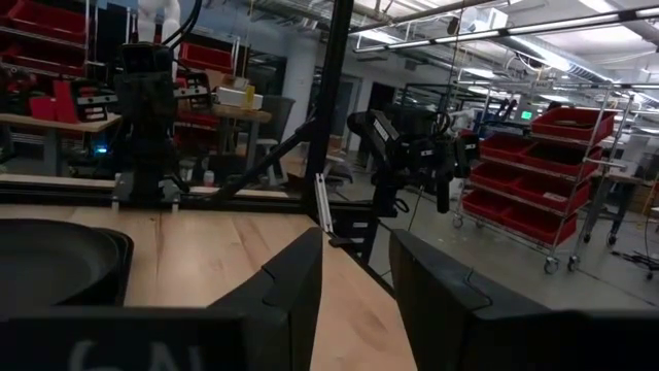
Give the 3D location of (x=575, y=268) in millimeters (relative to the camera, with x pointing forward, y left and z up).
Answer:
(3216, -2372, -777)

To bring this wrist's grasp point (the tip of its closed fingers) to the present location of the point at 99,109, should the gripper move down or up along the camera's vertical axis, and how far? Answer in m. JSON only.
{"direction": "up", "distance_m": 0.136}

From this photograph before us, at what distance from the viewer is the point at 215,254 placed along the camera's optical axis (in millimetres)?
555

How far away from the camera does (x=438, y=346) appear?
0.238ft

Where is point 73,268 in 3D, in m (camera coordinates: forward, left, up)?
(0.420, 0.329, -0.101)

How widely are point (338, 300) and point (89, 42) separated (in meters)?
4.860

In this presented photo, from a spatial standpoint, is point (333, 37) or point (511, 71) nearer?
point (333, 37)

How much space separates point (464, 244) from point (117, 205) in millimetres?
3235

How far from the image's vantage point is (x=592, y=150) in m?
2.852

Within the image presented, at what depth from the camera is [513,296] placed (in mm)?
65

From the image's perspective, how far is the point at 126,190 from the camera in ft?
2.238

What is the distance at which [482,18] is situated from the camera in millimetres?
4264

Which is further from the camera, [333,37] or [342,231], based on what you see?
[342,231]

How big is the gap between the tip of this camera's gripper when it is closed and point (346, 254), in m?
0.570

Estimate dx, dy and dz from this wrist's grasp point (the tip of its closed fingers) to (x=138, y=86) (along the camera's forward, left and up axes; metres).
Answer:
(0.354, 0.281, 0.163)

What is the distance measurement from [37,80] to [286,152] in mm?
2261

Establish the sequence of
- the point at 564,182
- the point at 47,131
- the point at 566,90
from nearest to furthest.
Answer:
the point at 47,131
the point at 564,182
the point at 566,90

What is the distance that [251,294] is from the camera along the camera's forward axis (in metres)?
0.063

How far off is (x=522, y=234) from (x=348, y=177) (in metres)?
1.754

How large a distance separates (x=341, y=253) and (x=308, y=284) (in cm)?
60.4

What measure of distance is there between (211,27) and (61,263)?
518.3 cm

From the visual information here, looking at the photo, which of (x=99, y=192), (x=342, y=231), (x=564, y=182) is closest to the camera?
(x=99, y=192)

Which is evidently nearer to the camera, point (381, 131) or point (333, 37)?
point (333, 37)

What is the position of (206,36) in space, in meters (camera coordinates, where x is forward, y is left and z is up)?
(4.605, 1.745, 2.114)

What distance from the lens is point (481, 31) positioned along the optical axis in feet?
13.886

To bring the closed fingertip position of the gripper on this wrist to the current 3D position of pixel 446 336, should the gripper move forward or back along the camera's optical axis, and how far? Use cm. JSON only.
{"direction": "back", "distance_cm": 4.1}

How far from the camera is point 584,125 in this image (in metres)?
2.873
